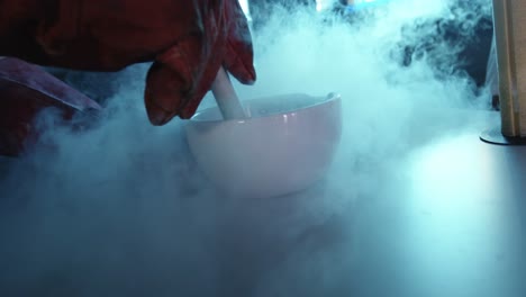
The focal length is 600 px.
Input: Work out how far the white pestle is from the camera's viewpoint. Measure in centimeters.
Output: about 50.3 cm
